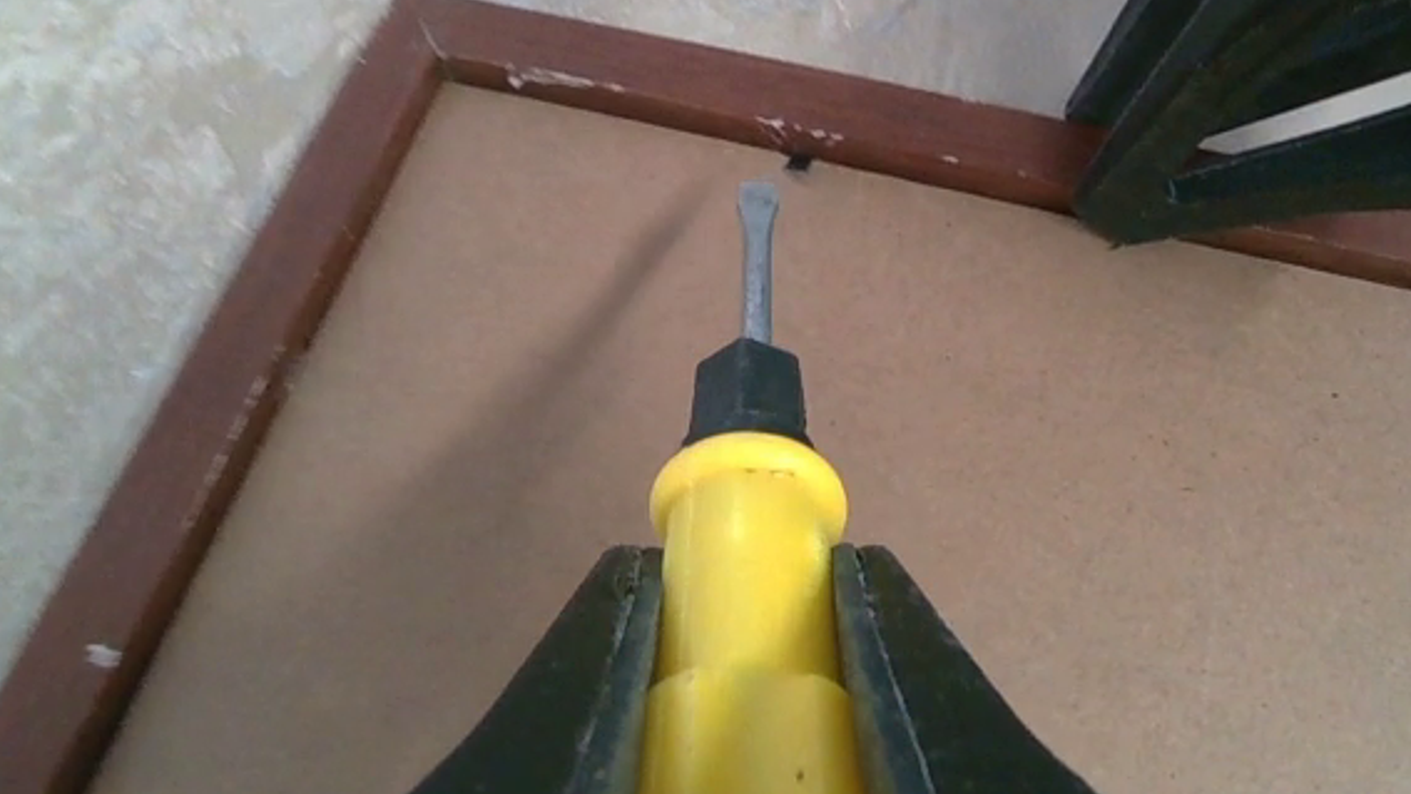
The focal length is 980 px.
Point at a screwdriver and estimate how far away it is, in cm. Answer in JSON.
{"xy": [747, 757], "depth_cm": 5.8}
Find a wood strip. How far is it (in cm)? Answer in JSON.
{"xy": [33, 750], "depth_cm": 14.0}
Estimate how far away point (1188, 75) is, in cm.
14.2
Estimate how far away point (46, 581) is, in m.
0.156
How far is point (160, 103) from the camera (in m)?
0.204
